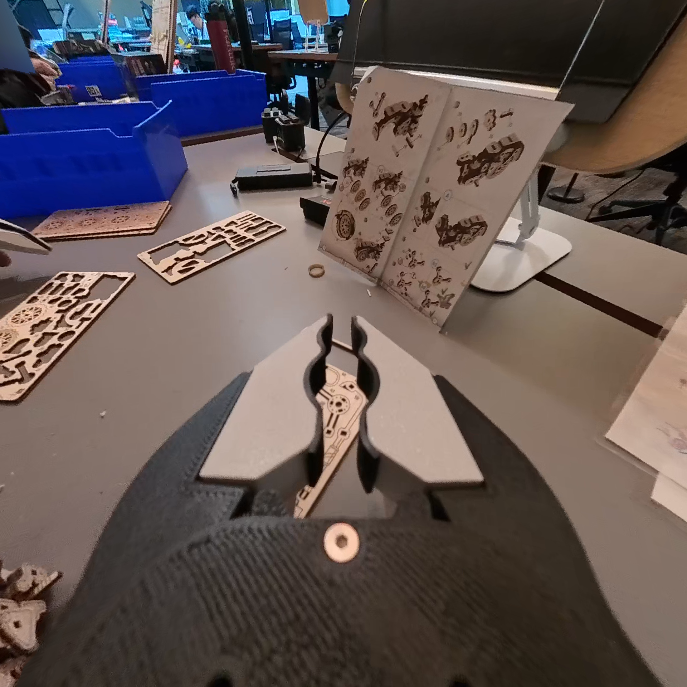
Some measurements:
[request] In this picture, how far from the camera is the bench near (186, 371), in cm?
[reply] The bench near (186, 371) sits about 23 cm away.
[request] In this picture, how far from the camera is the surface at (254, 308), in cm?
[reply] The surface at (254, 308) sits about 29 cm away.
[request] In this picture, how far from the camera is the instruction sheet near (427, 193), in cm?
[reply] The instruction sheet near (427, 193) sits about 24 cm away.
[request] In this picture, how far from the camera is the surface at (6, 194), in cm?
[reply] The surface at (6, 194) sits about 41 cm away.
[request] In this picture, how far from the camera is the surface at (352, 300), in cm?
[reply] The surface at (352, 300) sits about 29 cm away.
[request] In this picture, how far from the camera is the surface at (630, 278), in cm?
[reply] The surface at (630, 278) sits about 30 cm away.
